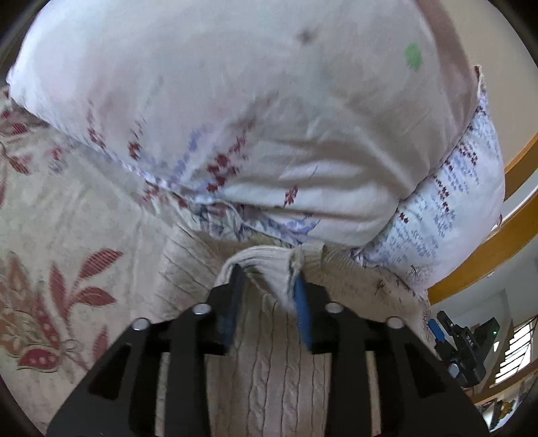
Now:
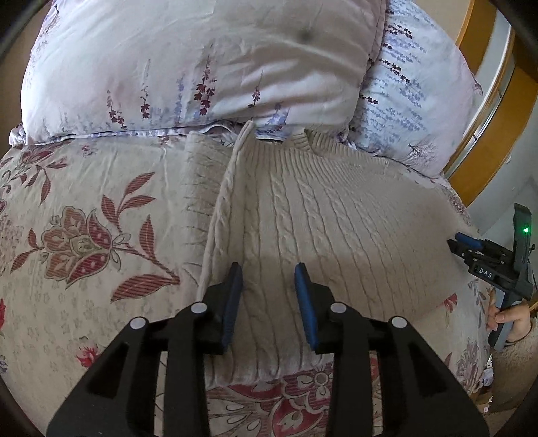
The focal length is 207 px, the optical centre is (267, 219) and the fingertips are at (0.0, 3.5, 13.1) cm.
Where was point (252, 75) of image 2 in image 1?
[300, 170]
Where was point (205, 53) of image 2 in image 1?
[252, 109]
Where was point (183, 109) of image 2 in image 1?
[187, 173]
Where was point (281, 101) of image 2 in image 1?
[317, 212]
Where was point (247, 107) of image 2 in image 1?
[273, 207]
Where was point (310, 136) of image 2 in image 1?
[324, 252]
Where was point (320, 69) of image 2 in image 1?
[377, 182]
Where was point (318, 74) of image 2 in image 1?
[373, 188]
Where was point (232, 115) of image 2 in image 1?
[248, 203]
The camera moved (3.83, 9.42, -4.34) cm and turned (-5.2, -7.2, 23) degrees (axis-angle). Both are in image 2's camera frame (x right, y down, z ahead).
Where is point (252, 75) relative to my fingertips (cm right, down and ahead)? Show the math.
Match in image 1: (300, 170)
Lens distortion: too large to triangulate
Estimated depth ≈ 17.8 cm
Right of the camera ≈ -1.6 cm
Down from the camera ≈ -15.1 cm
From the fingertips = (right, down, depth) − fingertips = (-1.6, -15.1, 17.8) − (0.0, 3.5, 13.1) = (-1.6, -18.6, 4.7) cm
Between the fingers? no
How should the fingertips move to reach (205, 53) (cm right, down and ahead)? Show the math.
Match in image 1: (252, 109)
Lens distortion: too large to triangulate
Estimated depth ≈ 14.2 cm
Right of the camera ≈ -5.9 cm
Down from the camera ≈ -15.8 cm
From the fingertips = (right, down, depth) − fingertips = (-5.9, -15.8, 14.2) − (0.0, 3.5, 13.1) = (-5.9, -19.3, 1.1) cm
Between the fingers? no
